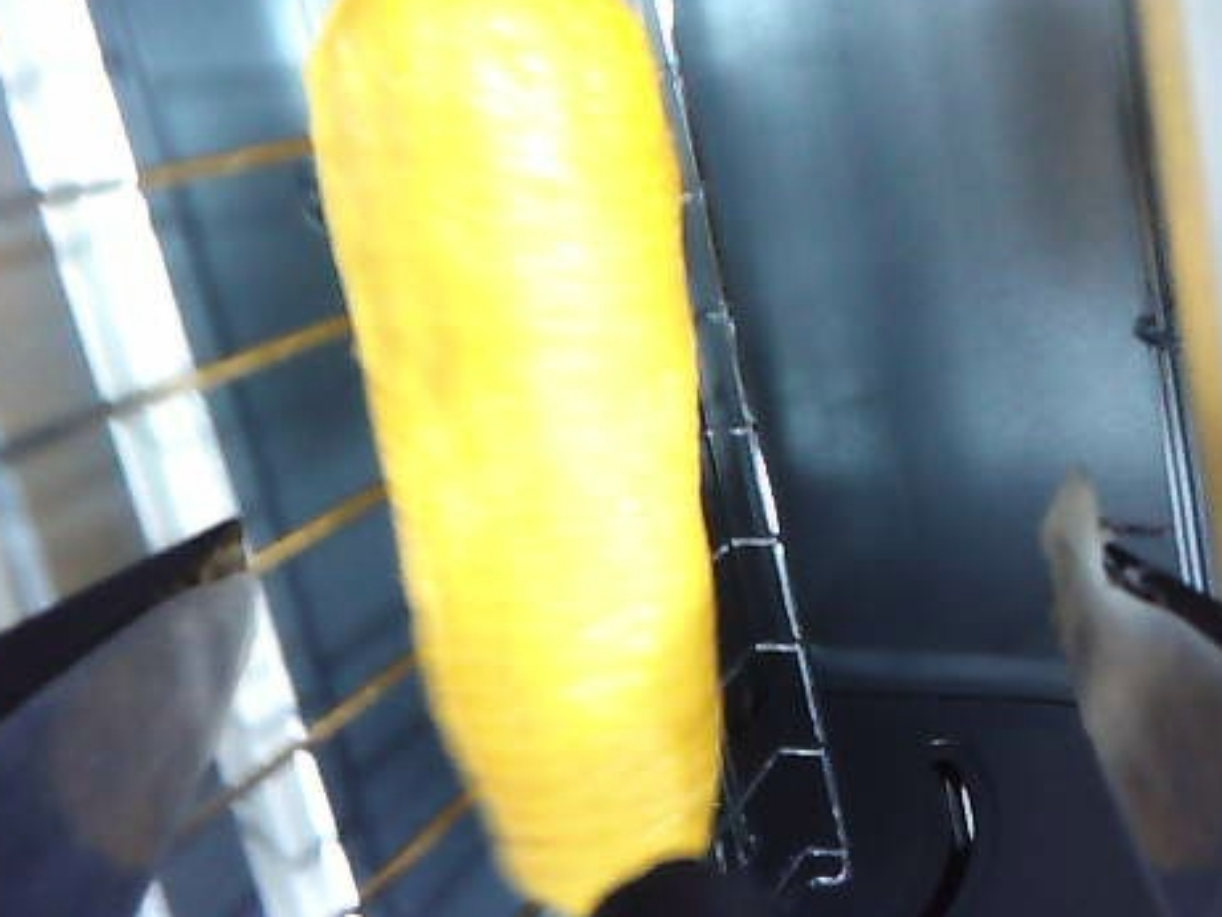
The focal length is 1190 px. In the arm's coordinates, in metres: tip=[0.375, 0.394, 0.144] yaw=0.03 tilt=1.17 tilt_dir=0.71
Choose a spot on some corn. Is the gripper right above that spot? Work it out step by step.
Corn: at (523, 435)
Going straight down, the gripper lands at: (661, 553)
Error right in the picture ≈ -0.016 m
Error up in the picture ≈ 0.011 m
Picture right, in the arm's axes = (cos(yaw), sin(yaw)) = (cos(0.03), sin(0.03)) = (1.000, 0.030)
Picture up, in the arm's axes = (-sin(yaw), cos(yaw)) = (-0.030, 1.000)
Move = error right × picture right + error up × picture up = -0.016 × (1.000, 0.030) + 0.011 × (-0.030, 1.000) = (-0.016, 0.011) m
Target = tip + move = (0.375, 0.394) + (-0.016, 0.011) = (0.359, 0.405) m
Distance to move = √((-0.016)² + 0.011²) = 0.019 m
Lined up (within 0.02 m)? 0.019 < 0.02, so yes
